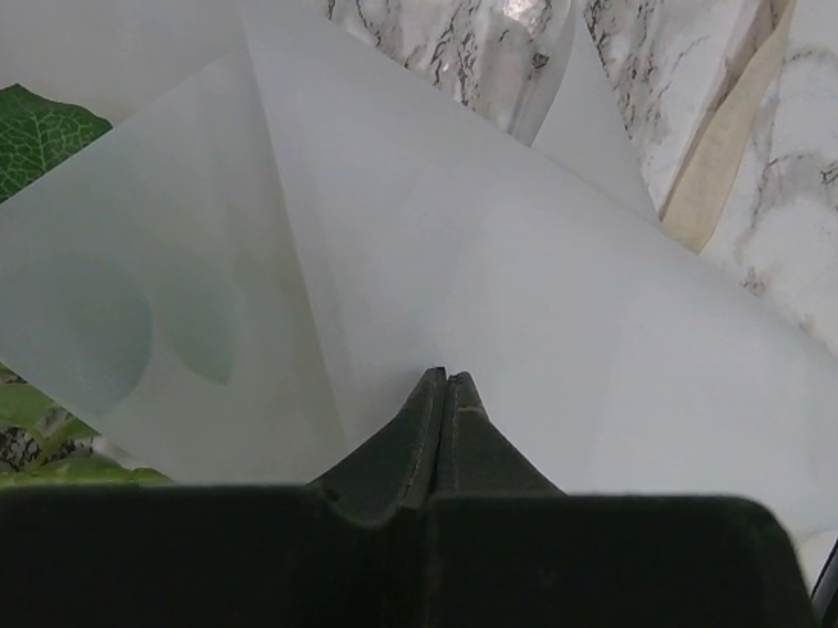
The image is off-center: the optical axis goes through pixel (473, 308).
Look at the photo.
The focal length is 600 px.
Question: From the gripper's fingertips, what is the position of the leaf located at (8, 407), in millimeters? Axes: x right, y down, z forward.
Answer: (-117, 7, 8)

